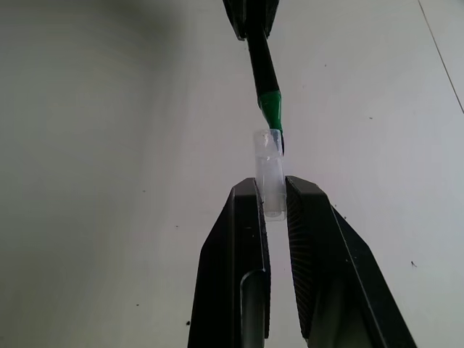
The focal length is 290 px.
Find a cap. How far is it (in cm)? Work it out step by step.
Position in the image: (268, 173)
Edges: (265, 130), (274, 220)
Span in the image = sqrt((274 - 265)**2 + (220 - 130)**2) = 90 px
True span ~ 3.3 cm
Distance = focal length * true span / span in the image = 290 * 3.3 / 90 = 10.6 cm
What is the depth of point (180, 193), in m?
0.158
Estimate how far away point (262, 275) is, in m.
0.060
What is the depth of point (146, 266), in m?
0.137
